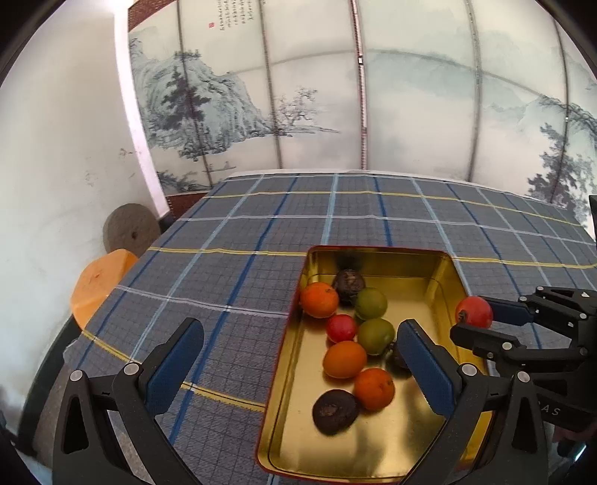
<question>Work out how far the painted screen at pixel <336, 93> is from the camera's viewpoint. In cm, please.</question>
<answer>The depth is 76.5 cm.</answer>
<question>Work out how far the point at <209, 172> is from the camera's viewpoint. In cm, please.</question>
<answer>The depth is 130.7 cm.</answer>
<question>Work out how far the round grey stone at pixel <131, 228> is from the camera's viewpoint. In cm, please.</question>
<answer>The depth is 122.8 cm.</answer>
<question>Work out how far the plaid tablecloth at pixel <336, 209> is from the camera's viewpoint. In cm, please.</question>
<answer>The depth is 43.1 cm.</answer>
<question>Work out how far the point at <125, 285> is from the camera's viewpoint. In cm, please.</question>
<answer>The depth is 31.2 cm.</answer>
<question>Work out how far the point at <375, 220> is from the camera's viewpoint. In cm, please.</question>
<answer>The depth is 38.9 cm.</answer>
